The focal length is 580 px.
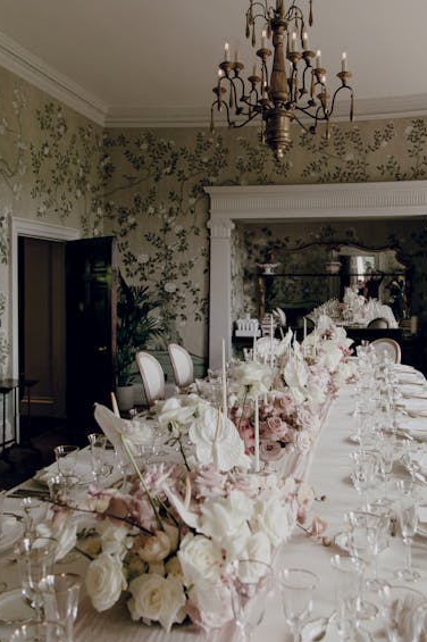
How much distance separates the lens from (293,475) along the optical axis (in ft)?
6.26

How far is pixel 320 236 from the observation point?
6533mm

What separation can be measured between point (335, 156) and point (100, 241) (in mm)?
2462

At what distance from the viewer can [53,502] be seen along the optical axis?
3.98ft

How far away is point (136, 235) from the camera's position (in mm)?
6148

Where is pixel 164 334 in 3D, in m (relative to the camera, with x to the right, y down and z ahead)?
(-0.52, 0.14, 6.12)

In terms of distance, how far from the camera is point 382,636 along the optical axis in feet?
3.56

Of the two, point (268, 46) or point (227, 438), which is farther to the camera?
point (268, 46)

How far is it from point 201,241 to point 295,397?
4.07 m

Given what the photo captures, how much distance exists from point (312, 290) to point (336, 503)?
4960 millimetres

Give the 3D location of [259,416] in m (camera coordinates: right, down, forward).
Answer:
(0.16, 0.33, 2.01)

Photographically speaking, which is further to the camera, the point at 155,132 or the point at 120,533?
the point at 155,132

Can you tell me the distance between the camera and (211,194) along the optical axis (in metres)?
5.91

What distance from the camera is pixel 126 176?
6.11 m

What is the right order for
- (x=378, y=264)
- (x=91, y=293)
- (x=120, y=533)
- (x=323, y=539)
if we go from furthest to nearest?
(x=378, y=264)
(x=91, y=293)
(x=323, y=539)
(x=120, y=533)

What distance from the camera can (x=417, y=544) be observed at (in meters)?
1.46

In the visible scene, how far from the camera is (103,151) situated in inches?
241

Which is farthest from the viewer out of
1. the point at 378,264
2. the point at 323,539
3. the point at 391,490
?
the point at 378,264

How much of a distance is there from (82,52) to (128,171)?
1.67m

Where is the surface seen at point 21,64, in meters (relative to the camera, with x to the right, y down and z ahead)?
(-1.53, -2.04, 4.57)

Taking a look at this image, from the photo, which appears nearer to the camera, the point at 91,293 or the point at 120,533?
the point at 120,533

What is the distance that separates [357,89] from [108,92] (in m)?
2.35

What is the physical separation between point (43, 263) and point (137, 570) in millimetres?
5144
